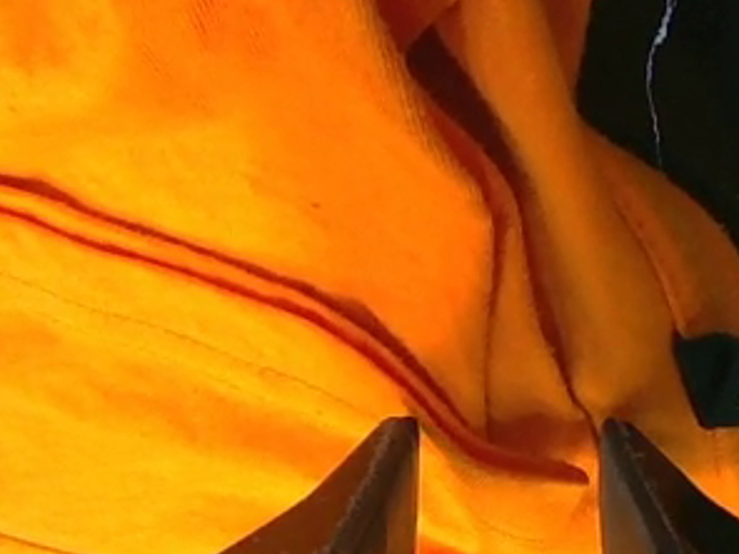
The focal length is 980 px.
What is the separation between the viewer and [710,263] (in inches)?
5.07

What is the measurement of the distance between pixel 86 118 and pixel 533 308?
6.9 centimetres

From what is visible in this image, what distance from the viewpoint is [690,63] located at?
12.2 cm

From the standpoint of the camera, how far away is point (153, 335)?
175 mm

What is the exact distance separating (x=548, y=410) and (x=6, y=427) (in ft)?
0.378

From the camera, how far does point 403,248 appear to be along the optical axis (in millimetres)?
142

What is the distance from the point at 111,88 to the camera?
0.139 metres

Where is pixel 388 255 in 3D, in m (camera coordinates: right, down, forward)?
(0.003, -0.003, 0.144)

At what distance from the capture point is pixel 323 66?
0.120 m

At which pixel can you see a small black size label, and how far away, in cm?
(735, 375), 12.2 cm

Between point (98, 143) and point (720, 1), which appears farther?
point (98, 143)

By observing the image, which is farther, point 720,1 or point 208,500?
point 208,500

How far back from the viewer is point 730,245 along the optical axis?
0.131 m

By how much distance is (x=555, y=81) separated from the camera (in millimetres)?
117

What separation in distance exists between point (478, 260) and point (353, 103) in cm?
2.8

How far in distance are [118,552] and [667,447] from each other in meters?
0.137

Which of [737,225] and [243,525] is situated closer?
[737,225]

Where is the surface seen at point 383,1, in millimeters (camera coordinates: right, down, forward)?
(2, -32, 116)
